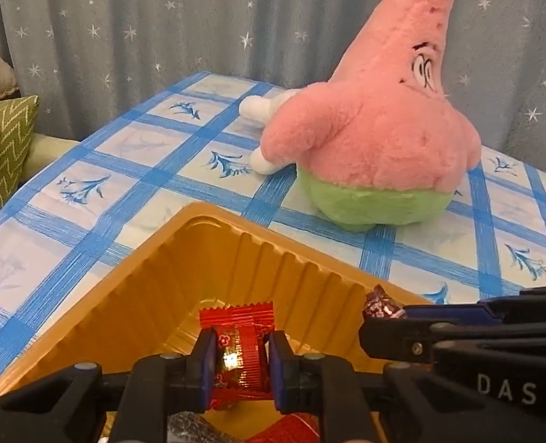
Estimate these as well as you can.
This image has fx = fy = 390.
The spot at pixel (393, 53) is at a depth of 29 cm.
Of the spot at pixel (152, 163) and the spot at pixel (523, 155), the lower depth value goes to the spot at pixel (152, 163).
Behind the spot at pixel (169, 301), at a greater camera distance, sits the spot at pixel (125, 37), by 45 cm.
